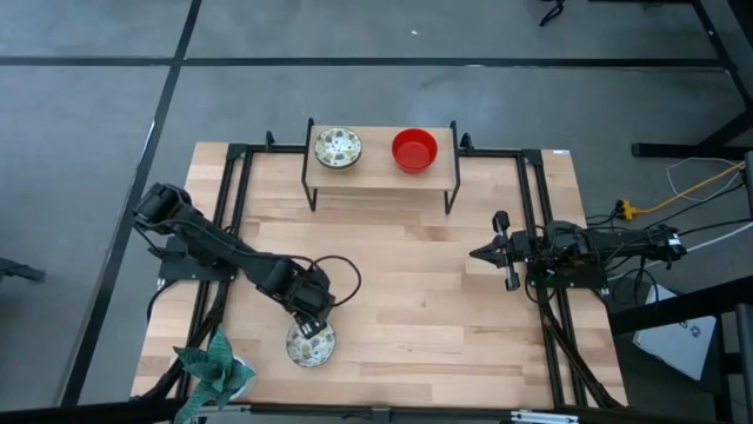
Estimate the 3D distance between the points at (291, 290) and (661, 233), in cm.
83.1
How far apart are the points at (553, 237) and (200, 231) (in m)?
0.697
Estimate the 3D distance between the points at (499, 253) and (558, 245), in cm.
12.8
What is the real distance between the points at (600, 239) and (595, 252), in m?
0.037
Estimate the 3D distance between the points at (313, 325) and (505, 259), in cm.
46.3
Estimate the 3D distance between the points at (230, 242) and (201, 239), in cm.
4.7
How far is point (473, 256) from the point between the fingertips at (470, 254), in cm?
1.0
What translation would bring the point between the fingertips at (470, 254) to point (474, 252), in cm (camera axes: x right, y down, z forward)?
1.0, -0.6, -0.7
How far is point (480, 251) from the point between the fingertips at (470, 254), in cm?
2.6
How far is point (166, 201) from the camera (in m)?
0.689
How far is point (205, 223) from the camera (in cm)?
66.7
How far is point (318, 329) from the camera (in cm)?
81.8
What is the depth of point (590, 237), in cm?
86.2
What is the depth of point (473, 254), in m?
0.891
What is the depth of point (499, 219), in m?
0.891
